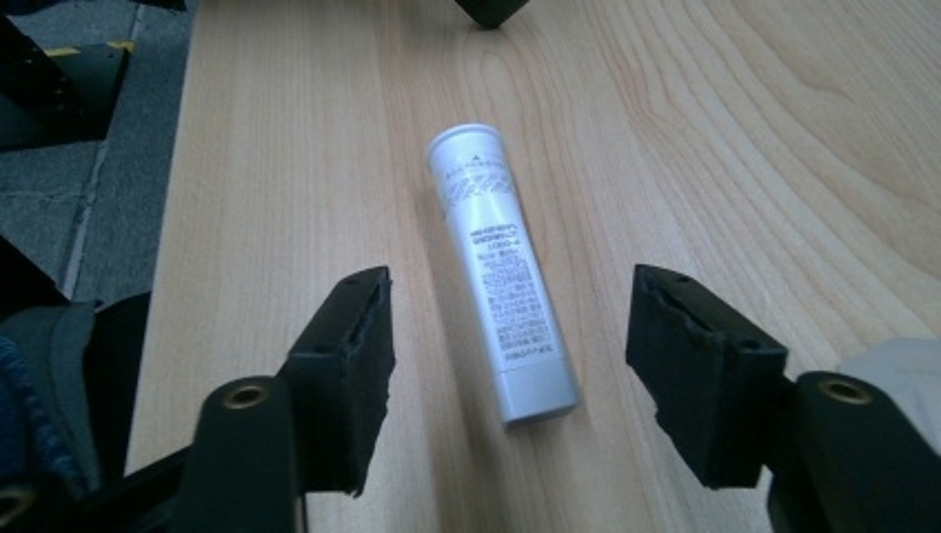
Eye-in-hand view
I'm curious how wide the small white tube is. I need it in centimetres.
1.9cm.
